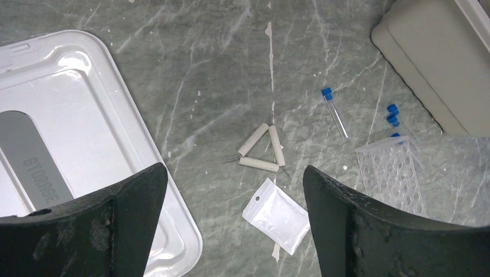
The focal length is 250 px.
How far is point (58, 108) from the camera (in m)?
0.249
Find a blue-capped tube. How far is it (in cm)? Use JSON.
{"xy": [335, 112], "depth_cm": 37.4}
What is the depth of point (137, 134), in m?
0.273
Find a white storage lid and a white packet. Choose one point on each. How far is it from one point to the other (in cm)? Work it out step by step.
White storage lid: at (69, 115), depth ≈ 25.1 cm
White packet: at (276, 214), depth ≈ 32.7 cm
Difference across the image ≈ 25.2 cm
Depth difference = 32.7 - 25.1 = 7.6 cm
Straight-line distance = sqrt(difference across the image^2 + depth difference^2) = sqrt(25.2^2 + 7.6^2) = 26.3 cm
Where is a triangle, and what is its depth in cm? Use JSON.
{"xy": [263, 150], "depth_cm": 33.3}
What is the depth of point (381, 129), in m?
0.403
